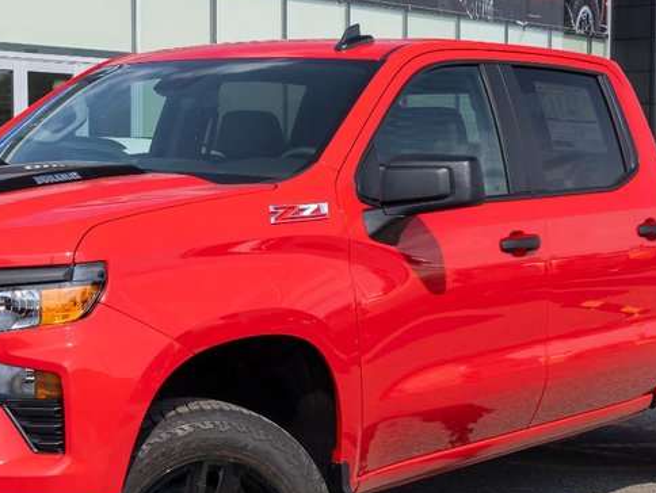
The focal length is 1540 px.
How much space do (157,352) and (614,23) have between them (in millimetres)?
32350

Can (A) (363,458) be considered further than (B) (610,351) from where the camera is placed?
No

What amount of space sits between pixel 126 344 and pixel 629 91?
321 cm

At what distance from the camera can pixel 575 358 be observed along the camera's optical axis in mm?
5691

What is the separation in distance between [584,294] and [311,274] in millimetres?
1541

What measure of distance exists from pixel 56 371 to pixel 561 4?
98.0ft

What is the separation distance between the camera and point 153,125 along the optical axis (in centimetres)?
539

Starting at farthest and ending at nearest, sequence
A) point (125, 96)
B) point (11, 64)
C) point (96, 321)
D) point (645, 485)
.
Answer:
point (11, 64) → point (645, 485) → point (125, 96) → point (96, 321)

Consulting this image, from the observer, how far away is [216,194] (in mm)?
4441

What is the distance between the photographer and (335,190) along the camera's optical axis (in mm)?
4756

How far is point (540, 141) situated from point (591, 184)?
1.01ft

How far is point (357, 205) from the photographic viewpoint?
4805 mm

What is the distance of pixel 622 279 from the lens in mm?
5947

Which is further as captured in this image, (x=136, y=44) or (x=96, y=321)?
(x=136, y=44)

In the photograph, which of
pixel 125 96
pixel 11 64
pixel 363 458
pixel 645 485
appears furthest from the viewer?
pixel 11 64

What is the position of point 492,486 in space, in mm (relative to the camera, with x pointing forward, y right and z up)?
(7043, 753, -1101)

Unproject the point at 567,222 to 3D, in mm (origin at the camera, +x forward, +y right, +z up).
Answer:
(5675, 871, 85)

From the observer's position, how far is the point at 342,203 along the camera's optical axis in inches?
187

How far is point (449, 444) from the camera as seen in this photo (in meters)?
5.23

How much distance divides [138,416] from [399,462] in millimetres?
1274

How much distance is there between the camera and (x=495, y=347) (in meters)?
5.29

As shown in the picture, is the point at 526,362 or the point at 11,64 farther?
the point at 11,64

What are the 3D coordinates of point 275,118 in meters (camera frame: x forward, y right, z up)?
(5.13, -0.17, 0.43)
